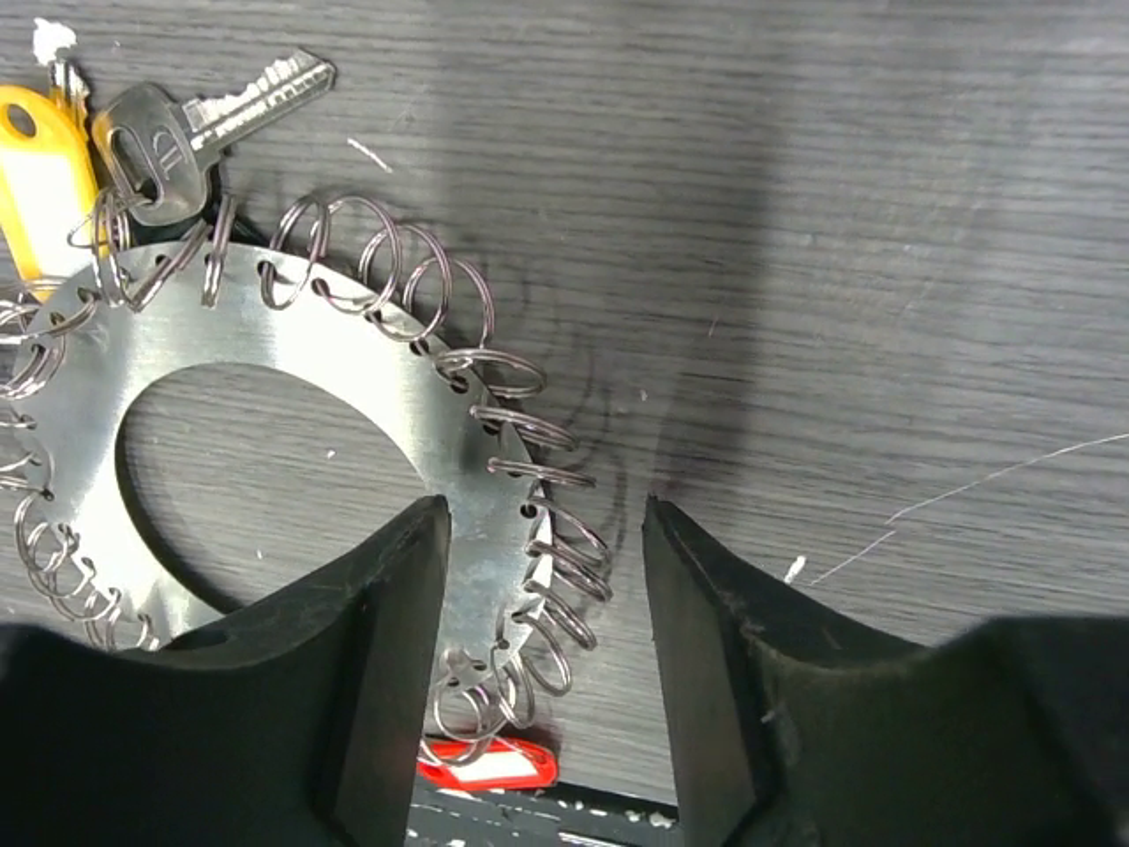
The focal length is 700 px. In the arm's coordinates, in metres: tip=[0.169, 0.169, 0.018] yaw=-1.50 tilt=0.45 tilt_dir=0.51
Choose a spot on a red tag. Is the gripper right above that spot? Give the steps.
Red tag: at (512, 763)
Going straight down, the gripper lands at: (553, 493)
Gap right in the image ≈ -0.014 m
Gap up in the image ≈ -0.096 m
Image right, in the arm's axes = (cos(yaw), sin(yaw)) = (cos(-1.50), sin(-1.50)) = (0.071, -0.997)
Image up, in the arm's axes = (-sin(yaw), cos(yaw)) = (0.997, 0.071)
Move = gap right · image right + gap up · image up = -0.014 · (0.071, -0.997) + (-0.096) · (0.997, 0.071) = (-0.097, 0.007) m
Goal = tip + move = (0.169, 0.169) + (-0.097, 0.007) = (0.072, 0.176) m
Distance to move = √((-0.097)² + 0.007²) = 0.097 m
Lined up (within 0.02 m)? 0.097 ≥ 0.02, so no
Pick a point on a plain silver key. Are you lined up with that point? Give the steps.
Plain silver key: at (159, 142)
Going straight down, the gripper lands at: (553, 493)
Gap right in the image ≈ -0.079 m
Gap up in the image ≈ 0.074 m
Image right, in the arm's axes = (cos(yaw), sin(yaw)) = (cos(-1.50), sin(-1.50)) = (0.071, -0.997)
Image up, in the arm's axes = (-sin(yaw), cos(yaw)) = (0.997, 0.071)
Move = gap right · image right + gap up · image up = -0.079 · (0.071, -0.997) + 0.074 · (0.997, 0.071) = (0.068, 0.084) m
Goal = tip + move = (0.169, 0.169) + (0.068, 0.084) = (0.237, 0.253) m
Distance to move = √(0.068² + 0.084²) = 0.108 m
Lined up (within 0.02 m)? 0.108 ≥ 0.02, so no
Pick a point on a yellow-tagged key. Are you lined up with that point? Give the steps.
Yellow-tagged key: at (48, 186)
Going straight down, the gripper lands at: (553, 493)
Gap right in the image ≈ -0.104 m
Gap up in the image ≈ 0.065 m
Image right, in the arm's axes = (cos(yaw), sin(yaw)) = (cos(-1.50), sin(-1.50)) = (0.071, -0.997)
Image up, in the arm's axes = (-sin(yaw), cos(yaw)) = (0.997, 0.071)
Move = gap right · image right + gap up · image up = -0.104 · (0.071, -0.997) + 0.065 · (0.997, 0.071) = (0.057, 0.108) m
Goal = tip + move = (0.169, 0.169) + (0.057, 0.108) = (0.226, 0.277) m
Distance to move = √(0.057² + 0.108²) = 0.122 m
Lined up (within 0.02 m)? 0.122 ≥ 0.02, so no
